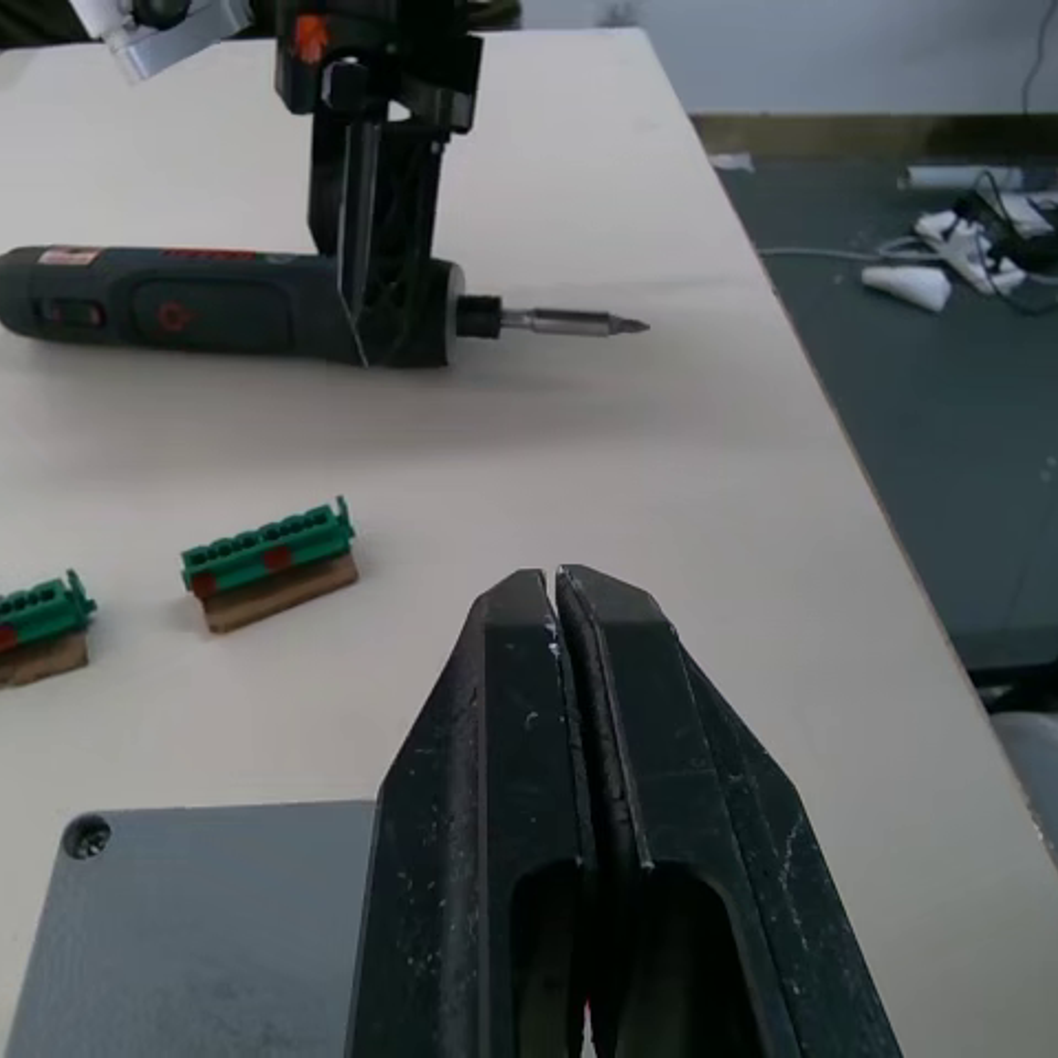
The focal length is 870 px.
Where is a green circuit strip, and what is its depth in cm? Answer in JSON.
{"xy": [307, 538], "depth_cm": 23.0}
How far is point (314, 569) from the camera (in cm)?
23.7
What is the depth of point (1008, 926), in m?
0.176
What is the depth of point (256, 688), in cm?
21.9
